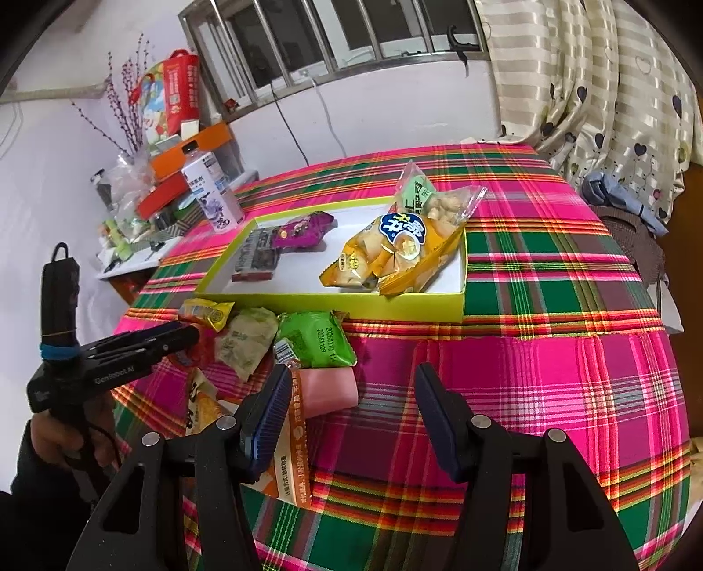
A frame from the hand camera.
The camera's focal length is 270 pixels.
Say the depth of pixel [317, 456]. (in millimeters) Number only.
154
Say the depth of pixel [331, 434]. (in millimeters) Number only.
164
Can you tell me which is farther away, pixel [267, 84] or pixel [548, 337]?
pixel [267, 84]
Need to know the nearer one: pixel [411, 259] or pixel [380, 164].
pixel [411, 259]
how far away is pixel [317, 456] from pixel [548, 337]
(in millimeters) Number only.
183
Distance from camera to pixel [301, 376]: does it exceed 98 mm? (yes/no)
yes
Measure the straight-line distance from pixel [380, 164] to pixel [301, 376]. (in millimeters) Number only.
453
